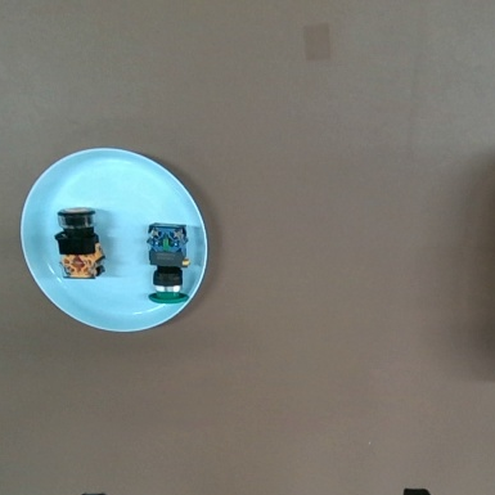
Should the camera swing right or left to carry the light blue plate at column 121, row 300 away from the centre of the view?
Right.

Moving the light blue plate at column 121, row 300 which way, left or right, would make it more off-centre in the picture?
Left.

